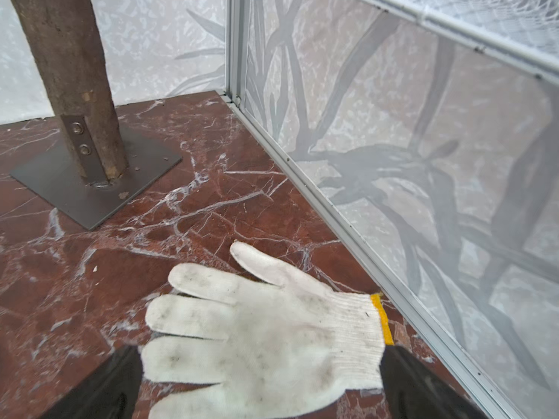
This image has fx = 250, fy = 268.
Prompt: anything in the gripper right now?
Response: No, it looks empty

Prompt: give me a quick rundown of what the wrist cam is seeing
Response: A white knit glove with a yellow-trimmed cuff lies on a reddish-brown marbled surface, with a wooden post on a dark metal base behind it and pale leaf-patterned panels around the edges.

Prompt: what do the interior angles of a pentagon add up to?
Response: The interior angles of a simple pentagon add up to 540 degrees.

Prompt: Which lies at the greater depth: the side wall @ (453, 178) or the white work glove @ (258, 327)? Answer in JSON.
Response: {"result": "side wall"}

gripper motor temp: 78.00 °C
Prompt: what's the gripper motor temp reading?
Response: The gripper motor temperature reads 78.00 °C.

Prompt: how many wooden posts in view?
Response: Just one

Prompt: How far does the camera sit from the point at (351, 93)? (Unit: inches) No need to be exact. Answer in JSON.
Response: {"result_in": 13}

